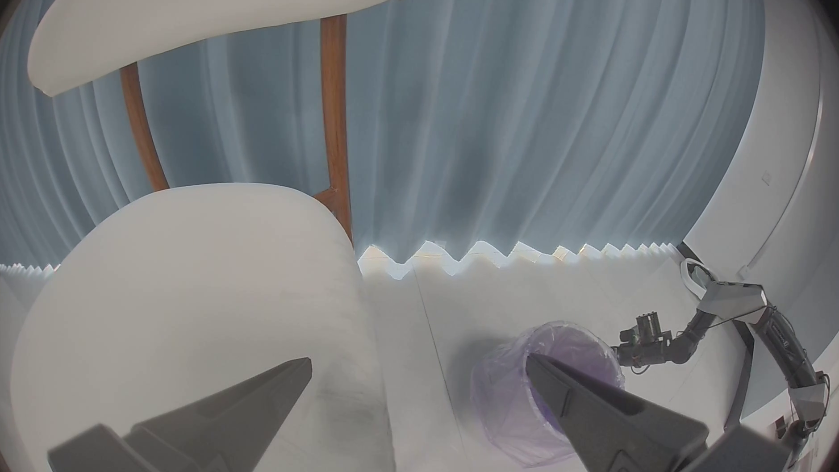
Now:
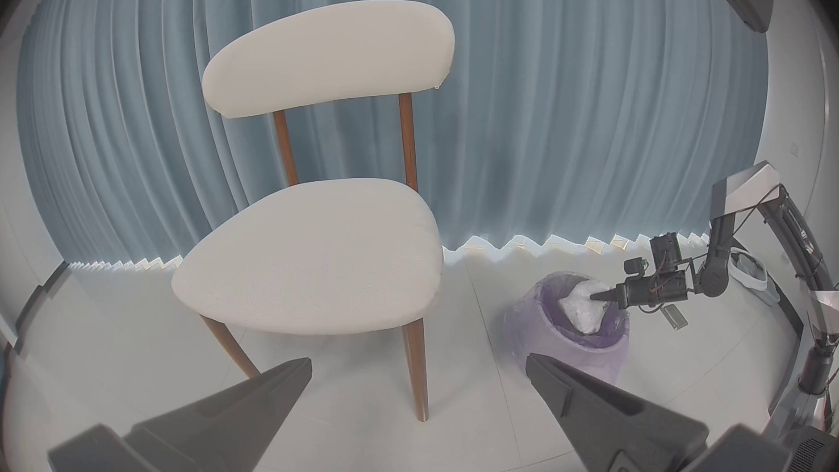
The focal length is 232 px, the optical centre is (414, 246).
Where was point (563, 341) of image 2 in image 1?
[556, 437]
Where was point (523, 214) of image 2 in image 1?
[490, 217]
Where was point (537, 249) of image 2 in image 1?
[501, 260]
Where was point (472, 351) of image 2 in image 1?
[427, 408]
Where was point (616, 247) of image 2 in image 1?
[583, 257]
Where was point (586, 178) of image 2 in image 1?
[568, 183]
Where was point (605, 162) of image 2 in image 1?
[593, 168]
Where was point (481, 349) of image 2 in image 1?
[438, 404]
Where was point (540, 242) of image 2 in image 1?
[506, 252]
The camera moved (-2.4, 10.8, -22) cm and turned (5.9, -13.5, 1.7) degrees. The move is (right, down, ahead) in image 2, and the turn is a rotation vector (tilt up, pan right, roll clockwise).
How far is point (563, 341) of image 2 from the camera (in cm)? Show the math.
In image 1: (556, 437)
Lens distortion: too large to triangulate
Estimated depth ≈ 37.7 cm
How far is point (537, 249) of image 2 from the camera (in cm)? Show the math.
In image 1: (501, 260)
Lens distortion: too large to triangulate
Estimated depth ≈ 98.4 cm
